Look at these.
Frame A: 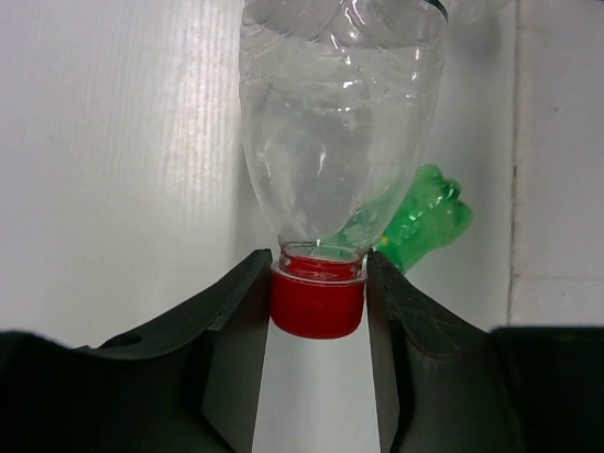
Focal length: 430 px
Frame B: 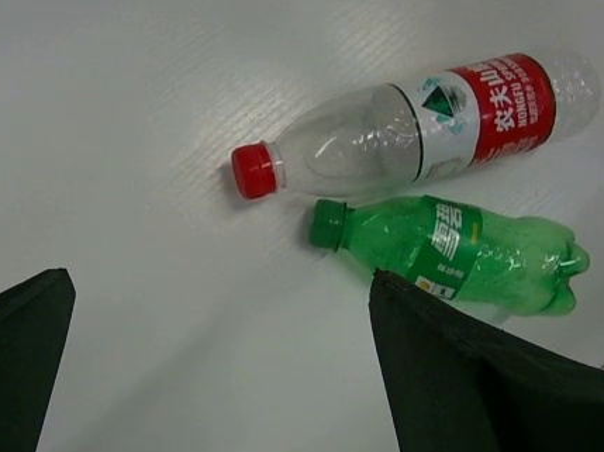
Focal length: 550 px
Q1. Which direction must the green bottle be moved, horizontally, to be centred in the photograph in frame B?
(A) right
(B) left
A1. B

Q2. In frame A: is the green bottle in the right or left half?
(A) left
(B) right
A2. B

